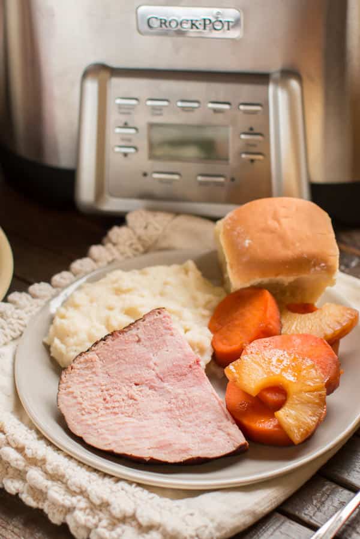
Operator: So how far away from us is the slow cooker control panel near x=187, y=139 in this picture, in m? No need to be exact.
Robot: It's 0.86 metres away.
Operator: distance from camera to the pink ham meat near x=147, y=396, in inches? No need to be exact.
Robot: Estimated at 27 inches.
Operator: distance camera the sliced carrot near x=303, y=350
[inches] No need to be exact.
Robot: It's 28 inches away.
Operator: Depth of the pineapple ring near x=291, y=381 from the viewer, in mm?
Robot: Around 667 millimetres.
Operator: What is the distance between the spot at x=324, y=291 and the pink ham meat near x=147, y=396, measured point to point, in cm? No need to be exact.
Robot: Estimated: 18 centimetres.
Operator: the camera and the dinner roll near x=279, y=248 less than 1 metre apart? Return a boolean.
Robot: True
